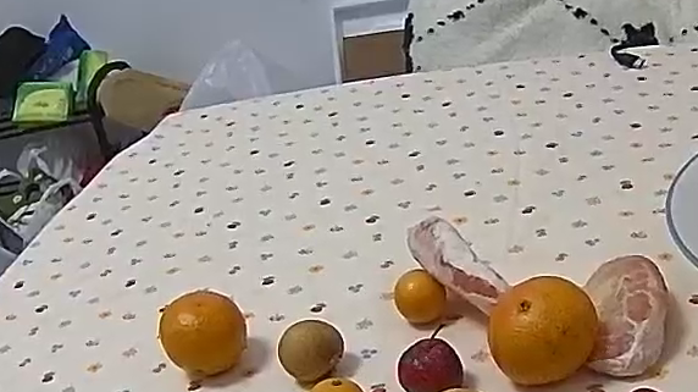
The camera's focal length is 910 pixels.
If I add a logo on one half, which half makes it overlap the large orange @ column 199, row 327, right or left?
Left
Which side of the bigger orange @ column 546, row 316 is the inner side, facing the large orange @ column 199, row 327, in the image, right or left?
Left
